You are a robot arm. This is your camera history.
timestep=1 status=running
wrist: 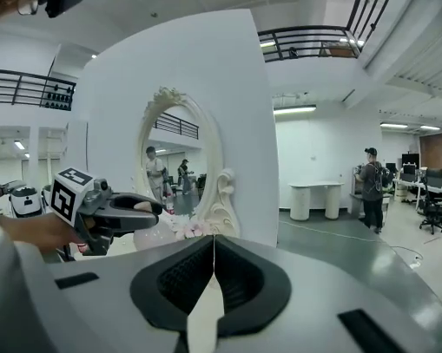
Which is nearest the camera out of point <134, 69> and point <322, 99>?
point <134, 69>
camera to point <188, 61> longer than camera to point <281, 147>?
no
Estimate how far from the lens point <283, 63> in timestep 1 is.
1.59 m
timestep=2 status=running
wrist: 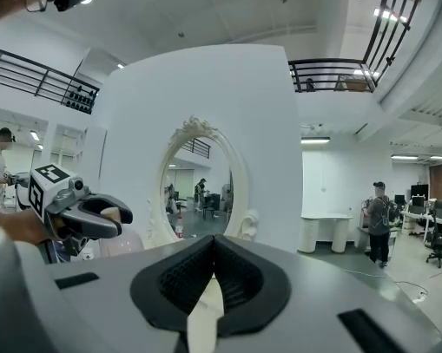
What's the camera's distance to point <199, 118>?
0.64 m
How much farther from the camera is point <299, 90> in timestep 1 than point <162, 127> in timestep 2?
0.96 m
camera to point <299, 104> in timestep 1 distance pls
2.45 m
